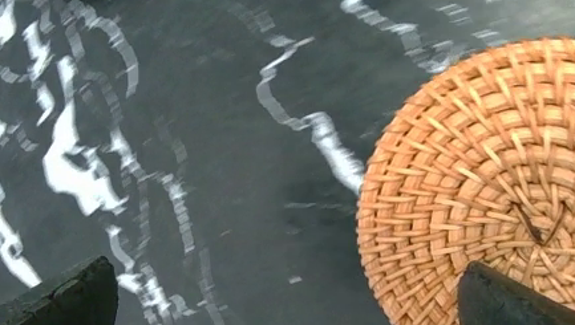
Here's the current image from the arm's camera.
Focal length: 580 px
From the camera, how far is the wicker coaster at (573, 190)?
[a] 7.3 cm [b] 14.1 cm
b
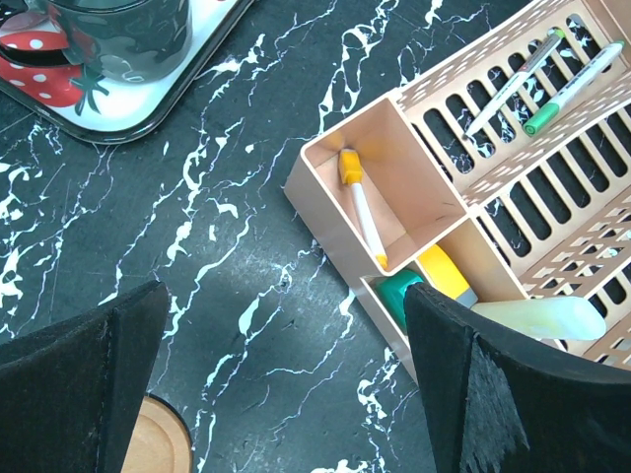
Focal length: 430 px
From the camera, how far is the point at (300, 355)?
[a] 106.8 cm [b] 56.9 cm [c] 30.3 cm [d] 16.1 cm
c
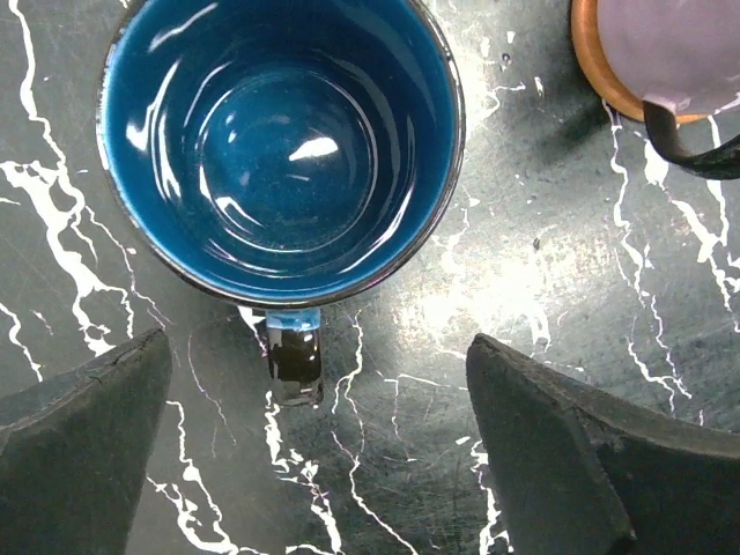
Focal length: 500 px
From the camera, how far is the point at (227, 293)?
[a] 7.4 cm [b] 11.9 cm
b
